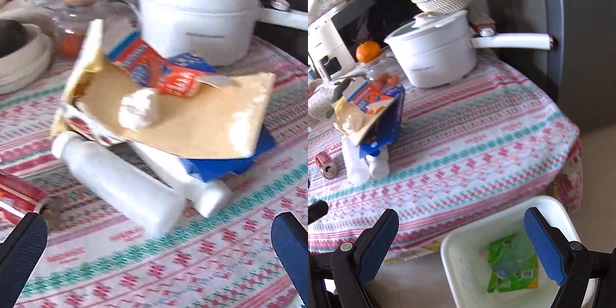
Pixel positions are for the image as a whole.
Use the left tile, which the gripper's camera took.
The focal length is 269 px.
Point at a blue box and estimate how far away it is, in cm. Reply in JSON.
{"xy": [222, 164], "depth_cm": 24.3}
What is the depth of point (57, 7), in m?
0.456
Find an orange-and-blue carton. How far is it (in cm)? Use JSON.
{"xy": [164, 70], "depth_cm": 32.0}
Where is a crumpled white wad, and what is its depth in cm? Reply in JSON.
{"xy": [138, 108], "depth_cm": 25.4}
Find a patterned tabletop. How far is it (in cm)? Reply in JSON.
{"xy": [125, 293], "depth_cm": 21.9}
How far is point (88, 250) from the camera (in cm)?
24.7
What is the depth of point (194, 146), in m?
0.248
